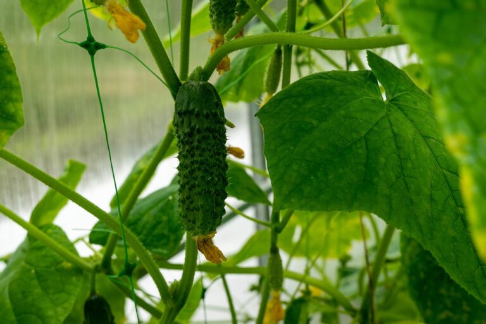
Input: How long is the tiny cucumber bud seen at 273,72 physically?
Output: ~3.6 centimetres.
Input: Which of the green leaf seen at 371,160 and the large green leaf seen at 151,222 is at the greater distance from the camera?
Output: The large green leaf.
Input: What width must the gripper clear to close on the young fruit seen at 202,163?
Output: ~2.7 centimetres.
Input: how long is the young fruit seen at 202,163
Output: ~10.4 centimetres.
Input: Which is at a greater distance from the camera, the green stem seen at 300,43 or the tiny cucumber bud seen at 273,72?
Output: The tiny cucumber bud.
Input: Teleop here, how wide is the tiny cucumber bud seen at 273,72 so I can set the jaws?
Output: ~1.0 centimetres.
